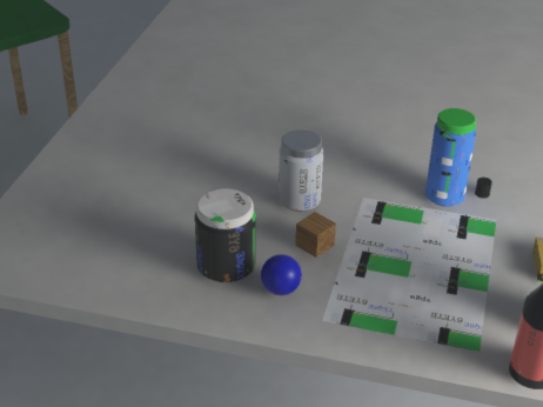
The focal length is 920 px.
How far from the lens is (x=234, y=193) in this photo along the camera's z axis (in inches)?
50.22

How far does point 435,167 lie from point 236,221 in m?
0.358

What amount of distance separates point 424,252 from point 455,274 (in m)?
0.062

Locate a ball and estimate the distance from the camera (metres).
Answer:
[281,274], 1.233 metres

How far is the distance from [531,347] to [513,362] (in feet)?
0.165

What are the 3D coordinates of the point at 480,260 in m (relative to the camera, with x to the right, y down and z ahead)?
(0.305, 0.083, 1.337)

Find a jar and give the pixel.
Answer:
(300, 169)

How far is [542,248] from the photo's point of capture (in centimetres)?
131.7

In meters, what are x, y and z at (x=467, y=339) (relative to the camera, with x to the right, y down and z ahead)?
(0.258, 0.179, 1.204)

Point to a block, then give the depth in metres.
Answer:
(315, 234), 1.315 metres

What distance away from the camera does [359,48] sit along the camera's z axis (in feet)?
6.194

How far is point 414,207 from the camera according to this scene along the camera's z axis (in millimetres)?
1441

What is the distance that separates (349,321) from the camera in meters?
1.228

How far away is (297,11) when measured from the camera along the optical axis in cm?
203.3

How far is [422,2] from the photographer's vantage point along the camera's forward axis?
2.079m

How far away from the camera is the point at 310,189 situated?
1402mm
